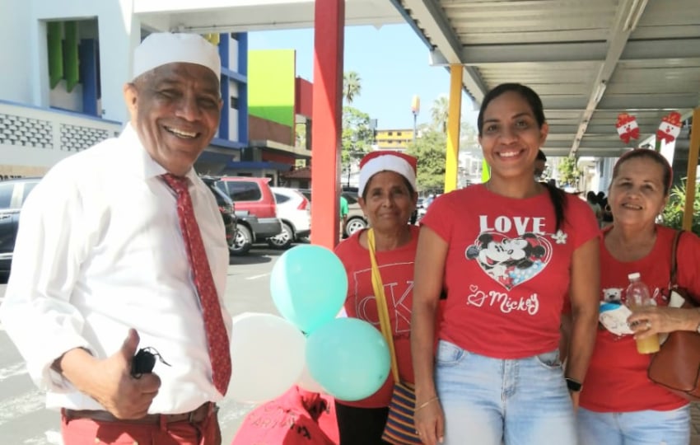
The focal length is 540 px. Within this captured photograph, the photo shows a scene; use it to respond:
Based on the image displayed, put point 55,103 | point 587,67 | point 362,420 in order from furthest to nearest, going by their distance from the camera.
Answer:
point 55,103, point 587,67, point 362,420

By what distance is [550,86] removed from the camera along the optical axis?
9.77 metres

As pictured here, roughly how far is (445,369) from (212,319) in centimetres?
77

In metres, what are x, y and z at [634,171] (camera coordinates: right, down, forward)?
(1.13, -0.20, 2.14)

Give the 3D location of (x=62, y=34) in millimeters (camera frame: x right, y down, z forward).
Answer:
(-8625, -5639, 16125)

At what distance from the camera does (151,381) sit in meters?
1.17

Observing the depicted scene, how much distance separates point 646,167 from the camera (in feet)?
6.98

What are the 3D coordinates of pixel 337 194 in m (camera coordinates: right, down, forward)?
(-0.08, -0.17, 3.34)

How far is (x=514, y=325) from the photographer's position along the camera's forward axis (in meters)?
1.70

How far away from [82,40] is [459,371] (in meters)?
19.4

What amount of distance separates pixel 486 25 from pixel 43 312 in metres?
6.54

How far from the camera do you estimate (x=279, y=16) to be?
13.9 m

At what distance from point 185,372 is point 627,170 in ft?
5.98

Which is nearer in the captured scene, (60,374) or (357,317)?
(60,374)

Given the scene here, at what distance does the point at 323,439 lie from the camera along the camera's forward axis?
2199 millimetres

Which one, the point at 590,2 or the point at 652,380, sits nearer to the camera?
the point at 652,380

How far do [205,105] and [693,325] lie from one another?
1832 mm

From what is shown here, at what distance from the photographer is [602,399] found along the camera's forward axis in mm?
2018

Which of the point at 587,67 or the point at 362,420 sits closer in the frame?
the point at 362,420

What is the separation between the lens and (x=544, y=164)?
4656 millimetres

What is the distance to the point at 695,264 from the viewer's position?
79.7 inches

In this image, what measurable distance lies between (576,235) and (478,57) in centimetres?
662

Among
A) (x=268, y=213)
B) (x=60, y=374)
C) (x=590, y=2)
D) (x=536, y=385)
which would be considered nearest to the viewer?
(x=60, y=374)
